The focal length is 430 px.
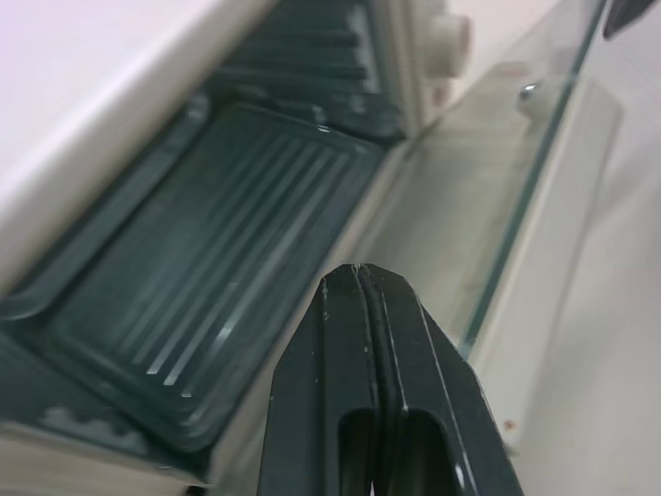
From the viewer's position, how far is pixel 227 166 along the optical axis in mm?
336

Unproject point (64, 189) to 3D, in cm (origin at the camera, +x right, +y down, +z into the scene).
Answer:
(-6.5, -1.4, 10.3)

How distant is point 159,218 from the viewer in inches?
12.50

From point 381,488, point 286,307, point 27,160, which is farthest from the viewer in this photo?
point 286,307

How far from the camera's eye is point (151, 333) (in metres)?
0.26

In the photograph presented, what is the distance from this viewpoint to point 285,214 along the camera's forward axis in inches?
11.60

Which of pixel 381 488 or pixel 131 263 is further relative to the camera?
pixel 131 263

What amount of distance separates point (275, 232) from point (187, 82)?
16.7 centimetres

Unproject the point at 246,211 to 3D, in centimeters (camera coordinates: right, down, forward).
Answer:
(-6.0, -2.6, 30.6)

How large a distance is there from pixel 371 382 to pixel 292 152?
11.15 inches

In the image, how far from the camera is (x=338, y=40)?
0.27 metres

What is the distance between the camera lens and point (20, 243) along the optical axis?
9.7 cm

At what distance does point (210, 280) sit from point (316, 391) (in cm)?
22.7

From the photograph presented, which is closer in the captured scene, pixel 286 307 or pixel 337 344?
pixel 337 344

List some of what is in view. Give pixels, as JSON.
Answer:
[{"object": "wire rack", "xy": [209, 283]}]

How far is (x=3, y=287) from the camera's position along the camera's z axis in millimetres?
95

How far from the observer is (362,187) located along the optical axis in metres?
0.29

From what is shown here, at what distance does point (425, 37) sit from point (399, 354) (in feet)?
0.77
